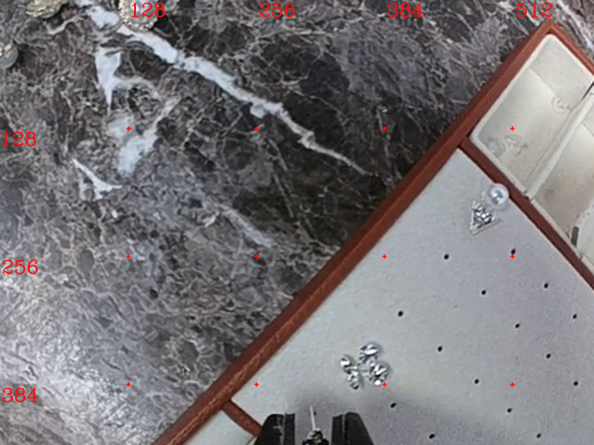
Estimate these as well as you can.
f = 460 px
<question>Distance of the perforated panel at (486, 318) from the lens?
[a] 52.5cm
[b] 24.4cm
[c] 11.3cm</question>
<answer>c</answer>
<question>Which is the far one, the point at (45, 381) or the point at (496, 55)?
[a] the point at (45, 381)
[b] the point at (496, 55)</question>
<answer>b</answer>
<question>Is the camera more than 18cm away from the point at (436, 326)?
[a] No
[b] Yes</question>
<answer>a</answer>
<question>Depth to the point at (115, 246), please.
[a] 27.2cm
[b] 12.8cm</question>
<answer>b</answer>
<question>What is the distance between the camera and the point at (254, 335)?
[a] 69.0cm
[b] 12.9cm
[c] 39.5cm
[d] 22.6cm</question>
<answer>b</answer>
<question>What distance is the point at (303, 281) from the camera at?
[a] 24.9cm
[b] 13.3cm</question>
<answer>b</answer>
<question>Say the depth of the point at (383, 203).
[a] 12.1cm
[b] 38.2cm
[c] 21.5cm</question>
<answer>a</answer>
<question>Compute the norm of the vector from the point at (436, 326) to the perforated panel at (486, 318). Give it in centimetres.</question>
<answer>1.4cm.</answer>
